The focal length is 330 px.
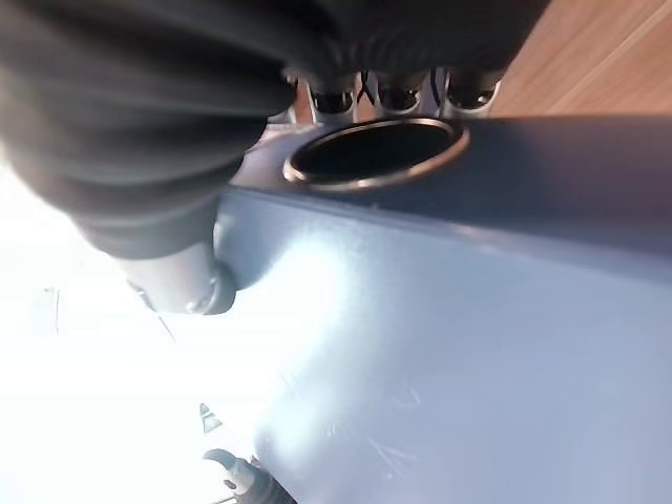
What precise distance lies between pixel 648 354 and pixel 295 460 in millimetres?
119

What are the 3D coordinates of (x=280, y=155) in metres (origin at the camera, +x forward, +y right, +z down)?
(0.091, -0.011, -0.031)

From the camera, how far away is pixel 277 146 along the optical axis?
99 mm

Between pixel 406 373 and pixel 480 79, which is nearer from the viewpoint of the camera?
pixel 406 373

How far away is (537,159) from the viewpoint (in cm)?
6.7

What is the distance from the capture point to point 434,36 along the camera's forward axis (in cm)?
6.5

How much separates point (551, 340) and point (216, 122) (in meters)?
0.067

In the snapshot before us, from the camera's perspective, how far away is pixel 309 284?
7.7cm

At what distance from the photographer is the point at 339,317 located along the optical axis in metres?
0.075

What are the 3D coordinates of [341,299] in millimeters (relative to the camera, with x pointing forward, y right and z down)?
(72, 5, 7)

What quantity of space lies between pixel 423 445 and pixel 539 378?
0.036 meters

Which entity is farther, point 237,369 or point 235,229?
point 237,369

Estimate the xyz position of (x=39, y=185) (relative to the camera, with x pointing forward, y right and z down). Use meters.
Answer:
(0.061, -0.052, -0.015)

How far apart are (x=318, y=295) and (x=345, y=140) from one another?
0.148 feet

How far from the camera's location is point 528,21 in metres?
0.068

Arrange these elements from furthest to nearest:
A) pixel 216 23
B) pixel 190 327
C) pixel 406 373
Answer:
pixel 190 327, pixel 406 373, pixel 216 23

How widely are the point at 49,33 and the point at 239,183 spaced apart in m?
0.041

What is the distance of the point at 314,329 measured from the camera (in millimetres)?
83

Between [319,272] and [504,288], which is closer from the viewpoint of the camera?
[504,288]

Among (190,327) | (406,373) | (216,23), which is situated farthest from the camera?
(190,327)

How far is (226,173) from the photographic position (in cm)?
7.2

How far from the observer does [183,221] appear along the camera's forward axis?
7.6 cm

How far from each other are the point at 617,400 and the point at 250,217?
7.4cm
